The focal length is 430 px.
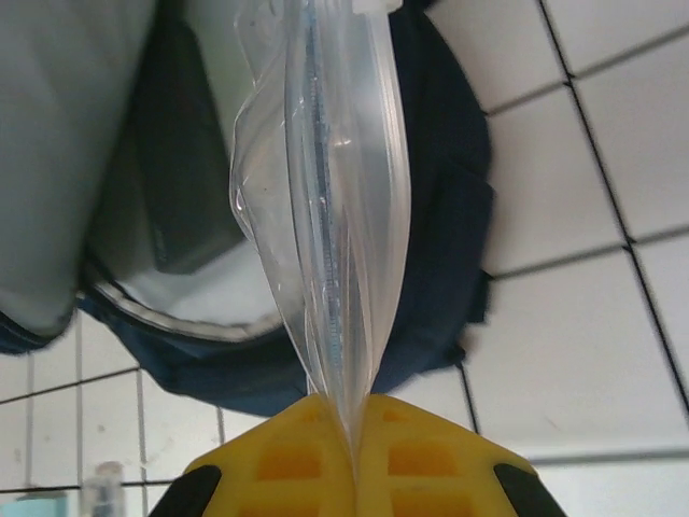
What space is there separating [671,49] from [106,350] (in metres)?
0.502

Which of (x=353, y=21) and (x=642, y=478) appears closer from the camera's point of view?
(x=353, y=21)

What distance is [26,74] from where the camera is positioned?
8.24 inches

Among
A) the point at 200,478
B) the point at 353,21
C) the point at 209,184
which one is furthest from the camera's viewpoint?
the point at 209,184

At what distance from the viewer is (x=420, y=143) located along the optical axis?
0.219 m

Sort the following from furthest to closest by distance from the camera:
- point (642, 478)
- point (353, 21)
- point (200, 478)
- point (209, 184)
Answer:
point (209, 184), point (642, 478), point (353, 21), point (200, 478)

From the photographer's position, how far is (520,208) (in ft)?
0.803

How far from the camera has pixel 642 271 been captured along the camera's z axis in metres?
0.211

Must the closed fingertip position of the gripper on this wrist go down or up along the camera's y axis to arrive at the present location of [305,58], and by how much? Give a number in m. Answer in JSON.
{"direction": "up", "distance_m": 0.090}

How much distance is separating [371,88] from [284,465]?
9.4cm

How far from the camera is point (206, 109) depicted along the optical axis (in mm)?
298

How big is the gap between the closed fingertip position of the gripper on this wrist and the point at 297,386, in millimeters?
173

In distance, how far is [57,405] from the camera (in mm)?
457

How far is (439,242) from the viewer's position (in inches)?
8.78

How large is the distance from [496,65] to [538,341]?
17.0cm

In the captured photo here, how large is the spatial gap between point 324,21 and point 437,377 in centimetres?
20.4

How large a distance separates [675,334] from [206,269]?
27.8 cm

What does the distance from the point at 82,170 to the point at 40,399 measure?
0.335 meters

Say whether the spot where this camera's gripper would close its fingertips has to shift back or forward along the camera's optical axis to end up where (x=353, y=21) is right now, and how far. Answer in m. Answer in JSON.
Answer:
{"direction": "forward", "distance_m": 0.021}

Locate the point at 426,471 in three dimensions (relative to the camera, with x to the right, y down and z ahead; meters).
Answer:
(0.014, 0.035, 0.071)

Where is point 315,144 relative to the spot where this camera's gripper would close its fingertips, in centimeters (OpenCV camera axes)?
(-1.0, -6.6, 2.1)

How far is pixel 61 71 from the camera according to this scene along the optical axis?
0.233m

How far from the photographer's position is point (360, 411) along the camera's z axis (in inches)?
3.17

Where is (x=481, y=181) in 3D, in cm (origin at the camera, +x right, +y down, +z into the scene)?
(7.4, -4.4, 22.7)

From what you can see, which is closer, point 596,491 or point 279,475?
point 279,475

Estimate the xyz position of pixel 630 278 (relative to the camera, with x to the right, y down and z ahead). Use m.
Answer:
(0.145, 0.008, 0.213)
